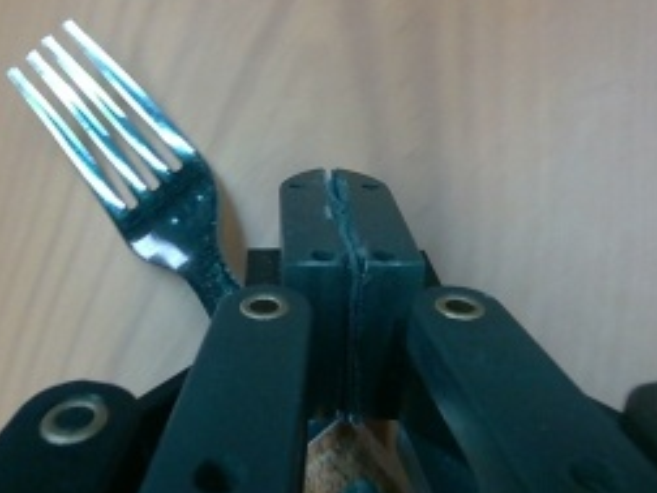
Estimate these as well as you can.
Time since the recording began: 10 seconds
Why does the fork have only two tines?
The fork actually has four tines, not two.
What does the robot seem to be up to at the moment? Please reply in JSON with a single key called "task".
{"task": "possibly reaching for or handling a fork on a wood-grain surface"}
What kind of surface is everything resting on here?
A light wood-grain surface
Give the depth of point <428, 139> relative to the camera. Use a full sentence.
The distance between the camera and point <428, 139> comes out to 114 millimetres.
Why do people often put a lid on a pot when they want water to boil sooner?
A lid traps heat and steam, so the water warms up faster.
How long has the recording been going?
The recording has been going for 10 seconds.
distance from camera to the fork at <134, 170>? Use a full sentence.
The camera sees the fork at <134, 170> at a depth of 125 millimetres.
